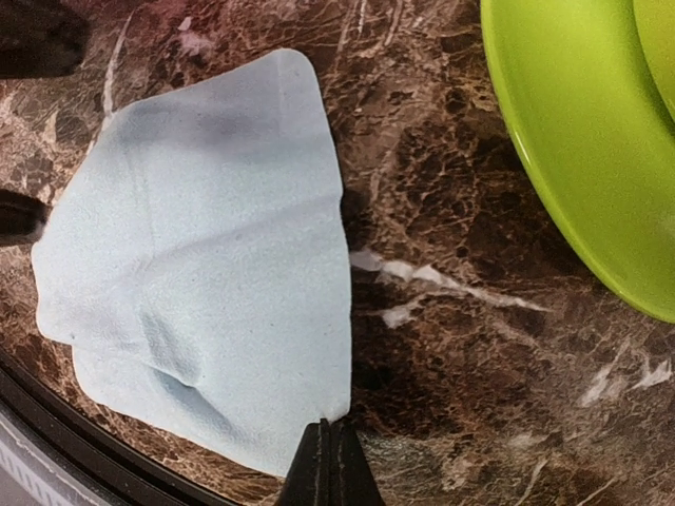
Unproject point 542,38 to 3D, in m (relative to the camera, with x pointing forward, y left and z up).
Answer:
(0.080, -0.063, 0.063)

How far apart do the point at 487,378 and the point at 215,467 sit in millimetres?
108

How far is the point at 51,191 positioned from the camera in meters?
0.12

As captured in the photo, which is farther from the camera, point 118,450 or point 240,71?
point 118,450

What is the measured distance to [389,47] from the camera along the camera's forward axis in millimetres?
95

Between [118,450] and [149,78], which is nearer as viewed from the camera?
[149,78]

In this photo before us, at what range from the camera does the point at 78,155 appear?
119 mm

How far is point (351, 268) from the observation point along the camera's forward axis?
105 millimetres

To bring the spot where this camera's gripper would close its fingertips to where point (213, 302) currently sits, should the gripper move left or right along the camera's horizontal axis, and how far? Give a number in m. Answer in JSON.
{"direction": "left", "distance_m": 0.036}

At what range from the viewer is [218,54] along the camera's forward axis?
105 millimetres

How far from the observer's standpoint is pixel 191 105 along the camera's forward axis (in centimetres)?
10.7

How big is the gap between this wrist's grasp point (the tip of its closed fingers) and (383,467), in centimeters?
3.4

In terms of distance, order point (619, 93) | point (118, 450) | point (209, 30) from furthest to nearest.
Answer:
point (118, 450), point (209, 30), point (619, 93)

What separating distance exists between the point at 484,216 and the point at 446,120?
3.0cm

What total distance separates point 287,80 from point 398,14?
41 millimetres

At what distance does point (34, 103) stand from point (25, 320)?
107 millimetres

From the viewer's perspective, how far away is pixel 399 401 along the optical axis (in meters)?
0.11

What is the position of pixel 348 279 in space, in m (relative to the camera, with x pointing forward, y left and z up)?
(0.102, -0.006, -0.007)

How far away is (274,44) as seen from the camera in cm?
10.1

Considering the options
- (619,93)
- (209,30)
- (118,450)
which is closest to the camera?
(619,93)

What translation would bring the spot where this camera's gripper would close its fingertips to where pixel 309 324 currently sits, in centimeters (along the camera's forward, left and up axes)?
(1.1, 0.6, 3.1)

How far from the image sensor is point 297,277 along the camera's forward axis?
10.4 centimetres

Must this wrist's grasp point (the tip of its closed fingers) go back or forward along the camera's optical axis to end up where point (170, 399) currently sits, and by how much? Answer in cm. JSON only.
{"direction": "forward", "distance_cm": 2.1}

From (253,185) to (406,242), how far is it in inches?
1.88

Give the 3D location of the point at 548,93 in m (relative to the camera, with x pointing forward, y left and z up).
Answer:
(0.081, -0.062, 0.045)

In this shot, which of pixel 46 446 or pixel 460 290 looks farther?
pixel 46 446

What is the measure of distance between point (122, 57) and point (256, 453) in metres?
0.16
